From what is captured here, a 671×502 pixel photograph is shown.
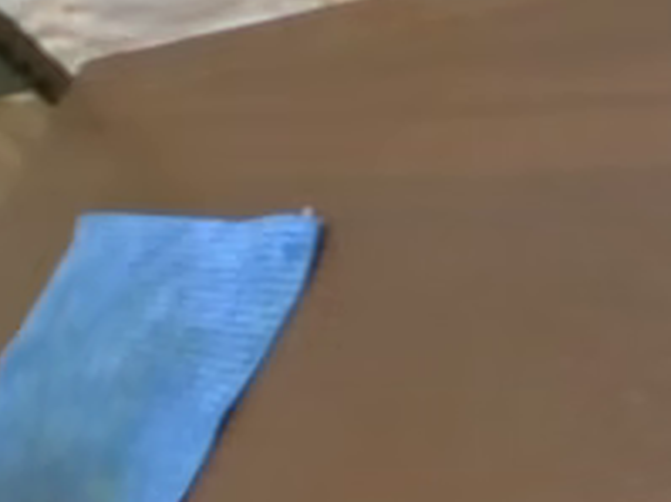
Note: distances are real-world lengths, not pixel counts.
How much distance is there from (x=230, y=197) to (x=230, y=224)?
1.30 inches

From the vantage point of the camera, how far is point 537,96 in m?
0.60

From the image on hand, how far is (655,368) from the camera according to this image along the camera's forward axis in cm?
46.1

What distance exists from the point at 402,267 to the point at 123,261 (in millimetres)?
270

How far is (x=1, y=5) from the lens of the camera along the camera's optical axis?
1.06 meters

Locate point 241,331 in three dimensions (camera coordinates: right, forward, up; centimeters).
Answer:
(-5.7, 64.6, -4.7)

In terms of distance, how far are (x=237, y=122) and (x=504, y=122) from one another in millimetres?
250

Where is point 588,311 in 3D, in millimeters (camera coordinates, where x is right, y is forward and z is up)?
(104, 498, -27)

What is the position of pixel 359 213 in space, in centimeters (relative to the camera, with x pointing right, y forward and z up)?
(1.0, 64.6, 2.0)

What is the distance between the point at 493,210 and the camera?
1.880 feet

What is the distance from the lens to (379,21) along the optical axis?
0.75 m

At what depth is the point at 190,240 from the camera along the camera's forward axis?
0.74 m

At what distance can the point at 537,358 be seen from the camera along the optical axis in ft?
1.64

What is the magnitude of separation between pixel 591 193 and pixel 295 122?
0.26 m

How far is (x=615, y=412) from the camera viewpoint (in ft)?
1.51

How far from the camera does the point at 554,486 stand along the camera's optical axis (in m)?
0.46
